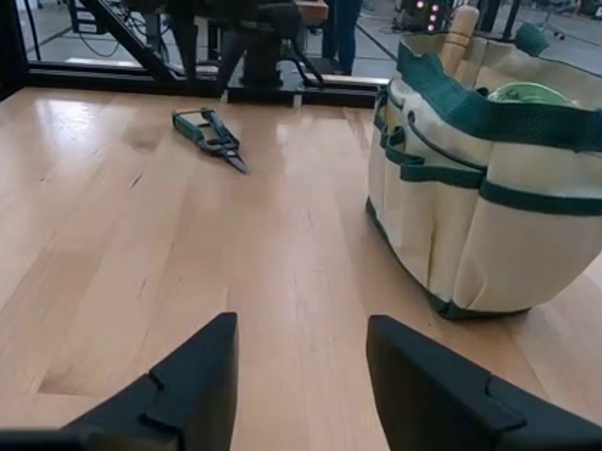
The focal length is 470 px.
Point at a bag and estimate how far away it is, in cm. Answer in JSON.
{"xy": [502, 191], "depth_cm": 24.4}
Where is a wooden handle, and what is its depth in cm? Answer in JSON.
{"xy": [457, 43], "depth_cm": 32.9}
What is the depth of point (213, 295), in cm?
31.9
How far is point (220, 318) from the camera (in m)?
0.103
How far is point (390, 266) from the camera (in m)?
0.361
